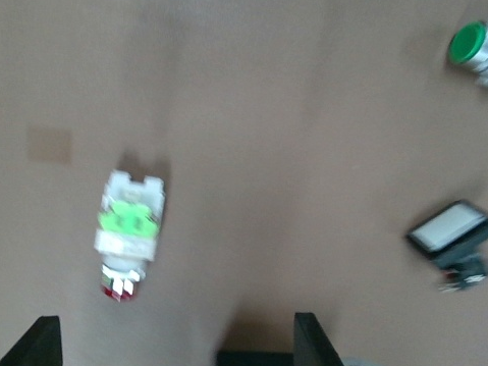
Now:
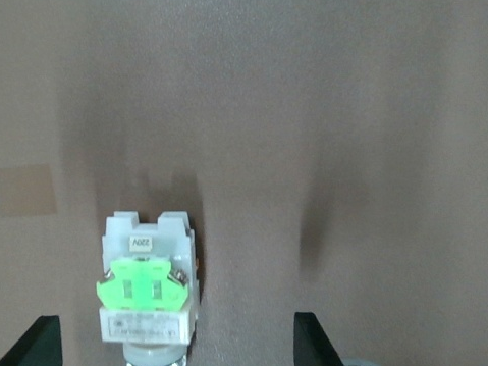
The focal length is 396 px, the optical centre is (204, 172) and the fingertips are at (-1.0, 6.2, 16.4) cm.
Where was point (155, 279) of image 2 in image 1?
[138, 217]
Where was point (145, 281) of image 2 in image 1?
[131, 217]
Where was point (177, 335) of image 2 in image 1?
[145, 253]
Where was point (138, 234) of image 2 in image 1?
[130, 188]
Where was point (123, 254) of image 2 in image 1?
[119, 198]
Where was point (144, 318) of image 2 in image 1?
[125, 239]
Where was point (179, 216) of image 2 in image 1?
[158, 181]
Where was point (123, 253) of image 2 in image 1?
[119, 197]
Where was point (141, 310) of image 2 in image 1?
[124, 234]
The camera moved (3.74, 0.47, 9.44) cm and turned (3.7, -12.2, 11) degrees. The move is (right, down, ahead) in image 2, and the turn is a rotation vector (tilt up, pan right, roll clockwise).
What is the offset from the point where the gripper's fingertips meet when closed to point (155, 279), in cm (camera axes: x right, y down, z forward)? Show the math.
In image 1: (138, 217)
Lens distortion: small
With the camera's turn undone = (138, 217) rotated by (-3.7, 12.2, -11) degrees = (234, 246)
Disparity in x = 234 - 155 = 79 px
Pixels from centre = 234 - 204 = 30 px
Depth = (focal length * move right - pixels from centre * move ahead) / disparity = (396 * 3.74 - 30 * 9.44) / 79 = (1481.04 - 283.2) / 79 = 1197.84 / 79 = 15.2 cm
Right of the camera = (x - centre x) * depth / focal length = (155 - 204) * 15.2 / 396 = -1.9 cm
Down from the camera = (y - centre y) * depth / focal length = (279 - 172) * 15.2 / 396 = 4.1 cm
From the fingertips = (right, down, depth) - fingertips = (-1.9, 4.1, 15.2) - (-1.0, 6.2, 16.4) = (-0.9, -2.1, -1.2) cm
If I closed now, would that point be between the fingertips? no
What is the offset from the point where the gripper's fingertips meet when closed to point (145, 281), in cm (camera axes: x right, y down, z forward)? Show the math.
In image 1: (131, 217)
Lens distortion: small
With the camera's turn undone = (131, 217) rotated by (-3.7, 12.2, -11) degrees = (228, 247)
Disparity in x = 228 - 145 = 83 px
Pixels from centre = 228 - 204 = 24 px
Depth = (focal length * move right - pixels from centre * move ahead) / disparity = (396 * 3.74 - 24 * 9.44) / 83 = (1481.04 - 226.56) / 83 = 1254.48 / 83 = 15.1 cm
Right of the camera = (x - centre x) * depth / focal length = (145 - 204) * 15.1 / 396 = -2.2 cm
Down from the camera = (y - centre y) * depth / focal length = (281 - 172) * 15.1 / 396 = 4.2 cm
From the fingertips = (right, down, depth) - fingertips = (-2.2, 4.2, 15.1) - (-1.0, 6.2, 16.4) = (-1.2, -2.0, -1.3) cm
If I closed now, would that point be between the fingertips? no
